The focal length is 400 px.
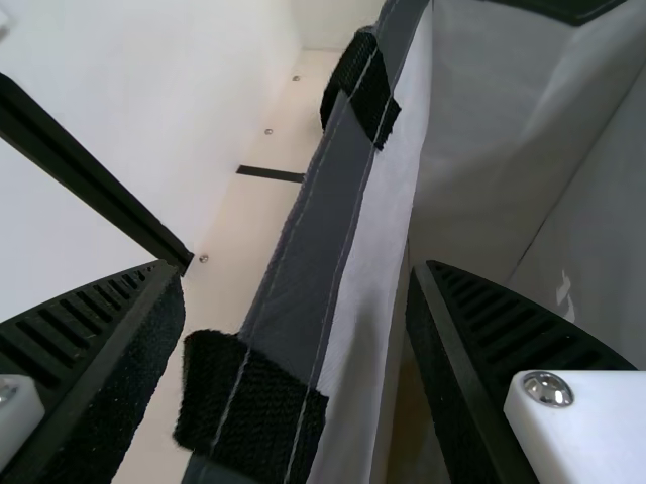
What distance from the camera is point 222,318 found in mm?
528

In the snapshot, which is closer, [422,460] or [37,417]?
[37,417]

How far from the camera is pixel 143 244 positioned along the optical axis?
1.599ft

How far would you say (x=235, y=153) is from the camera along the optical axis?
2.090 ft

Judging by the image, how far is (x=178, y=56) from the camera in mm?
480

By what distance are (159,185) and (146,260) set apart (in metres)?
0.098

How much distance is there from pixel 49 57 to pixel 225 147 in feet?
0.921

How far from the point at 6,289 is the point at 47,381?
1.180 feet

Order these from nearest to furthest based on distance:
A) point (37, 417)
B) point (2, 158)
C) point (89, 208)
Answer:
1. point (37, 417)
2. point (2, 158)
3. point (89, 208)

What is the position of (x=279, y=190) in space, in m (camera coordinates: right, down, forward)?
(-0.068, -0.071, 0.612)

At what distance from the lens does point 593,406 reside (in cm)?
6.2

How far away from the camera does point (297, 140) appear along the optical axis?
65.5 cm

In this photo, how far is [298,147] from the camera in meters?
0.647

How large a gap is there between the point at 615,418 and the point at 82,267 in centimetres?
46.5

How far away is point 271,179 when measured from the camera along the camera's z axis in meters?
0.625

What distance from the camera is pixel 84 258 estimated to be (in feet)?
1.361

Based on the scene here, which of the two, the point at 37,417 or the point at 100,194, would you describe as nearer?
the point at 37,417

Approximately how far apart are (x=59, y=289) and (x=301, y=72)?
54.7 cm

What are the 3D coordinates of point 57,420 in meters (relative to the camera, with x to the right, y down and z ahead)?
(-0.045, 0.031, 0.066)

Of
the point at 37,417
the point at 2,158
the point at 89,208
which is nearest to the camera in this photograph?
the point at 37,417

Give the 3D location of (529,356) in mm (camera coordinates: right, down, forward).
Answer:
(41, 24, 78)

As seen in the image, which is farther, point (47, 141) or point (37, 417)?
point (47, 141)

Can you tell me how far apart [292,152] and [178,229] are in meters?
0.221
